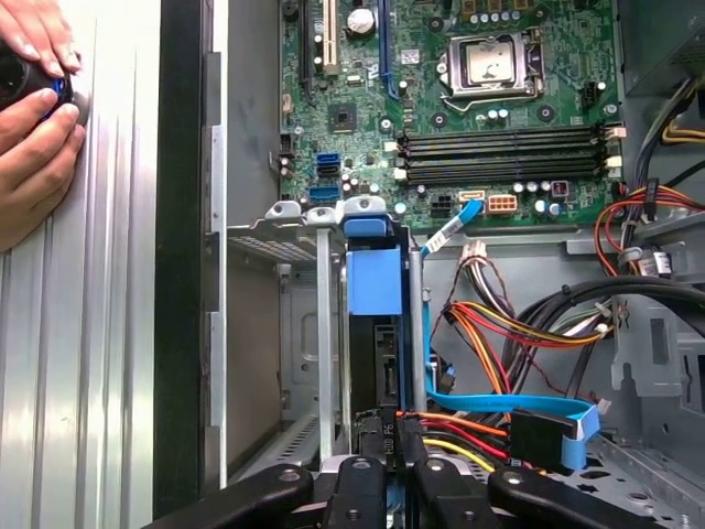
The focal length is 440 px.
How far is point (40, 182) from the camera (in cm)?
34.9
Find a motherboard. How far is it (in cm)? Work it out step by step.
Pixel: (430, 105)
Endpoints: (282, 116), (619, 116)
Apparent size = 619 - 282 = 337 px
True size ≈ 24.8 cm
Depth = focal length · true size / apparent size = 440 · 24.8 / 337 = 32.4 cm
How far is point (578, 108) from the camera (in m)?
0.312
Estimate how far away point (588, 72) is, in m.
0.314
